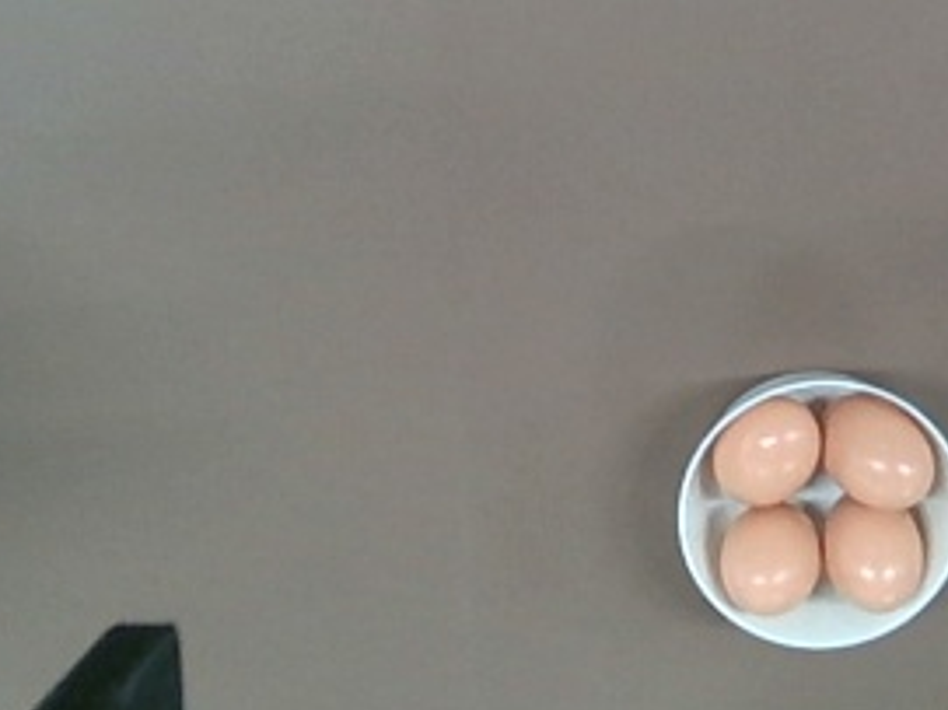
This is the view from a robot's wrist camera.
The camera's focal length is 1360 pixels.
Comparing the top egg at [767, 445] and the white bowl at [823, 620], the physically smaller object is the top egg.
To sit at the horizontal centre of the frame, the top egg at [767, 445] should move left.
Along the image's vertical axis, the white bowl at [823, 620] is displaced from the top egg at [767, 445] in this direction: down.
